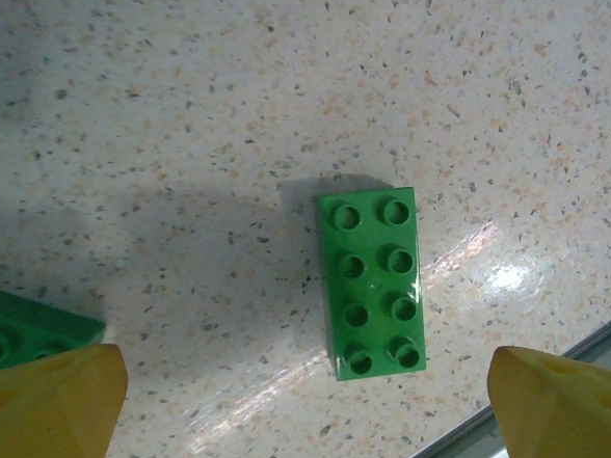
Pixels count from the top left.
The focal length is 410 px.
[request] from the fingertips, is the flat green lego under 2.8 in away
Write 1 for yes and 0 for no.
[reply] 1
